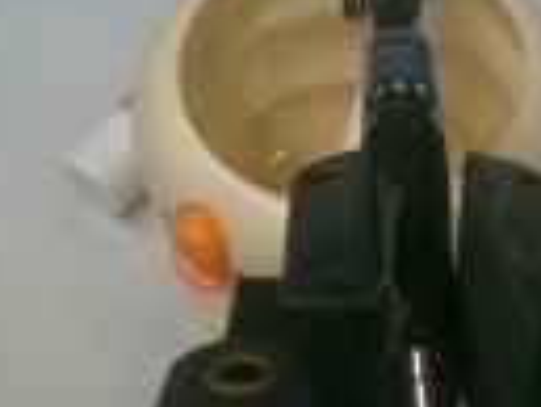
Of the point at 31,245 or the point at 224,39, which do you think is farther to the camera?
the point at 31,245

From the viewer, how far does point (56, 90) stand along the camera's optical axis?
0.333 m

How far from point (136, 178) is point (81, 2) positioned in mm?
96

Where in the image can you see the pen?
[396, 81]

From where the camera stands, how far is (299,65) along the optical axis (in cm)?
26.0

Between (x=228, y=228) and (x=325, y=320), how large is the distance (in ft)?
0.374

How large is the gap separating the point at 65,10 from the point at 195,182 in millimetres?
185

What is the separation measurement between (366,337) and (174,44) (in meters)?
0.146

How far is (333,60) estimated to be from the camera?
262mm

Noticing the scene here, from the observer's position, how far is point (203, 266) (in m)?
0.194

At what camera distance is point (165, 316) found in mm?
284

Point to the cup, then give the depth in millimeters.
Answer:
(530, 90), 195 millimeters

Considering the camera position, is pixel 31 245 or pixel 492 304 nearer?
pixel 492 304

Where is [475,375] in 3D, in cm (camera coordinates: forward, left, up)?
(8.8, -2.0, -1.7)

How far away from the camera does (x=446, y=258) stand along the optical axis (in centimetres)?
9.6

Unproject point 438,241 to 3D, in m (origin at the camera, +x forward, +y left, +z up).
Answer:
(0.096, -0.018, -0.004)

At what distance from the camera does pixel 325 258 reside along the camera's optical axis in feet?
0.273

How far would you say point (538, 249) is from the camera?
0.082m
